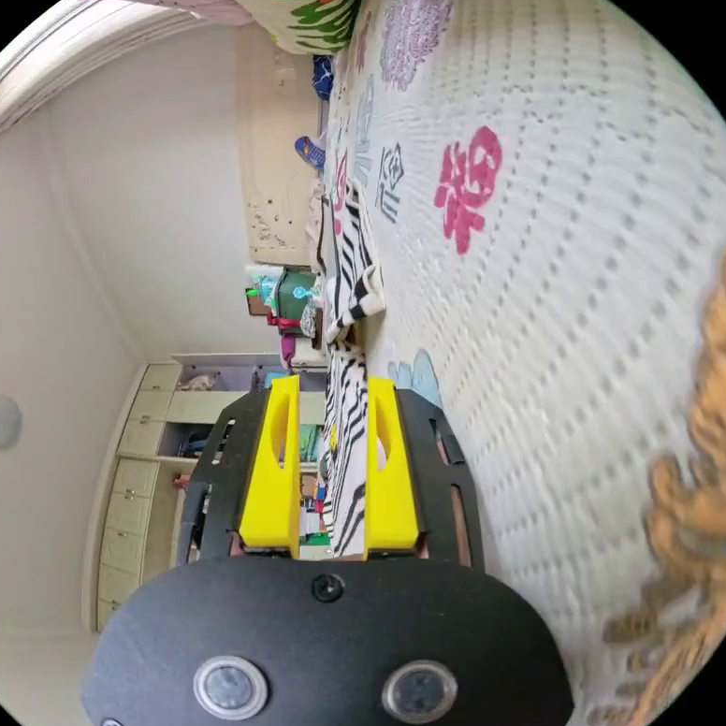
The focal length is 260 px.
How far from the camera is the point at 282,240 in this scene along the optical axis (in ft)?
9.461

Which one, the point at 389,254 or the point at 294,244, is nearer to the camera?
the point at 389,254

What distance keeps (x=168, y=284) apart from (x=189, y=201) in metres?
1.294

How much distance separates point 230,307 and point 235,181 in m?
1.774

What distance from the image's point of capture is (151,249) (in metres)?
2.587

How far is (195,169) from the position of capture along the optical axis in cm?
207.0

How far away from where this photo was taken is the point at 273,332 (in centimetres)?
387.3

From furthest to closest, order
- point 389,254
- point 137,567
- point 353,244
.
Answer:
point 137,567 → point 353,244 → point 389,254

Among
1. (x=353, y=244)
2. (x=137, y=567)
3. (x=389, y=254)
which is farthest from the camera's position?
(x=137, y=567)

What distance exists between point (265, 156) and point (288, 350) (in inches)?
93.91

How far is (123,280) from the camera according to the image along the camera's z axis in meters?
2.779

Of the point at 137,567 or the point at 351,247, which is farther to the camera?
the point at 137,567

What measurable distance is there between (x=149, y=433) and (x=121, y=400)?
98.3cm

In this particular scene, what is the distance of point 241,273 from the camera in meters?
3.147

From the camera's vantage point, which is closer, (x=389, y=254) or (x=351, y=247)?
(x=389, y=254)

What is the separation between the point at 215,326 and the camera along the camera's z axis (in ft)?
12.037

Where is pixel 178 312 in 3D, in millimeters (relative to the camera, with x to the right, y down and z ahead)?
(-2769, -845, 3371)

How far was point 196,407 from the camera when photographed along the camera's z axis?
11.881 ft

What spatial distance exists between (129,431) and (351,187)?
474.6cm

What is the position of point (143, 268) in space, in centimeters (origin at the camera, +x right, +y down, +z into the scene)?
(-296.2, -139.9, 274.7)

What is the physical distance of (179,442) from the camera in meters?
3.554

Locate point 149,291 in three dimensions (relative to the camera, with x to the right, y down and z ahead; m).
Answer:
(-3.085, -1.147, 3.022)

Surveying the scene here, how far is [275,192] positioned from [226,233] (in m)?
0.793
